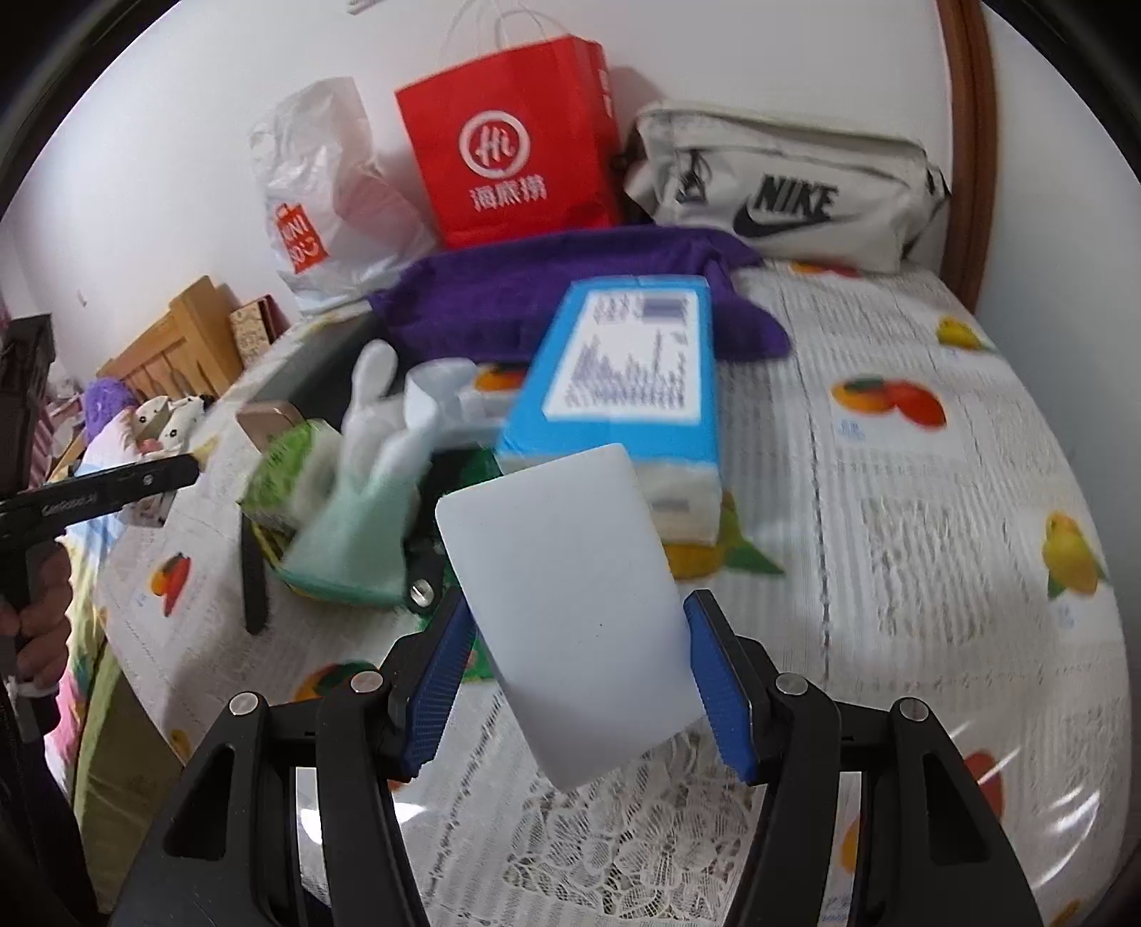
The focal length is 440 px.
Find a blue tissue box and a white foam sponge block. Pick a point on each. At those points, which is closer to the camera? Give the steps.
Blue tissue box: at (628, 371), depth ≈ 18.9 cm
White foam sponge block: at (571, 607), depth ≈ 10.2 cm
Comparison: 10.2 < 18.9
Answer: white foam sponge block
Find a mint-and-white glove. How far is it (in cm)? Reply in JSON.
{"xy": [371, 514], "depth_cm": 17.8}
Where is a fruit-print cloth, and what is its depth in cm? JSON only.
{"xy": [928, 535], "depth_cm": 16.5}
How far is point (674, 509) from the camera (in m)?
0.18
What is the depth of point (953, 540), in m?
0.16
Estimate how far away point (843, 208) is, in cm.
32.2
